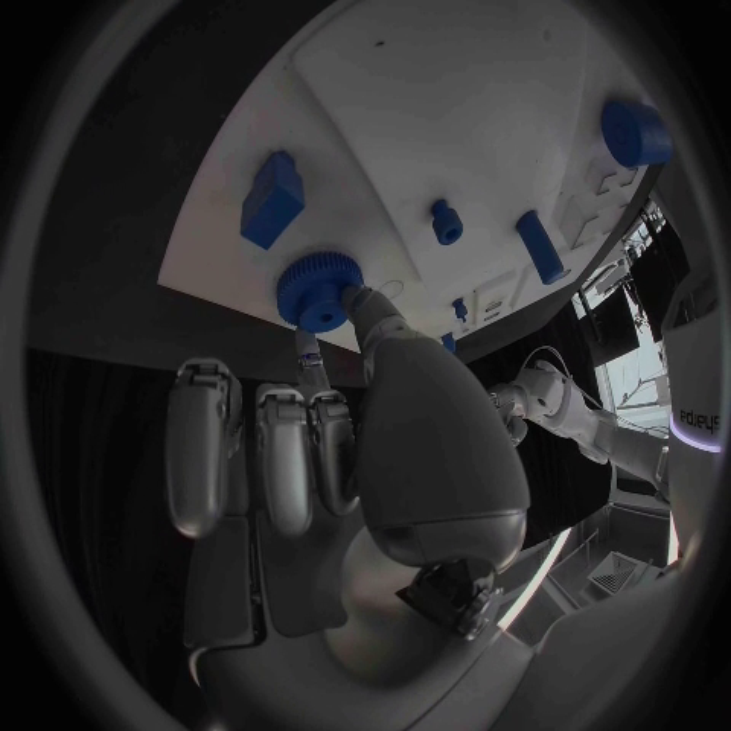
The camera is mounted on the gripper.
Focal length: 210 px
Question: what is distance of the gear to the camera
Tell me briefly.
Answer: Somewhere near 11.3 cm.

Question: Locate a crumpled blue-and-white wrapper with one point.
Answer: I can't spot any crumpled blue-and-white wrapper.

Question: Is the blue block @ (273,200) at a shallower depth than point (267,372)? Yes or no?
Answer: Yes

